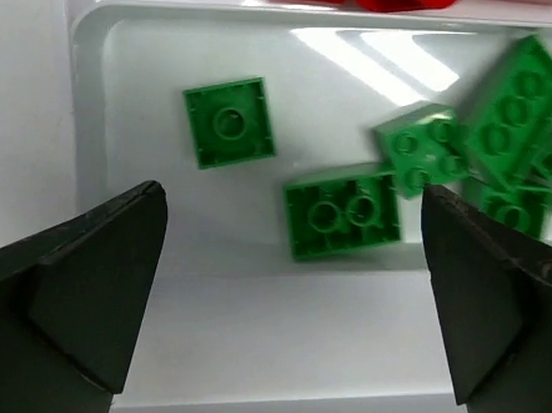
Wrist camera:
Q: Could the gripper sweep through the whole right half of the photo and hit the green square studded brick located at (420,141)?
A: Yes.
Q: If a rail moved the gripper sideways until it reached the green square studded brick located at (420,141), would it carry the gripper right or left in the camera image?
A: Right.
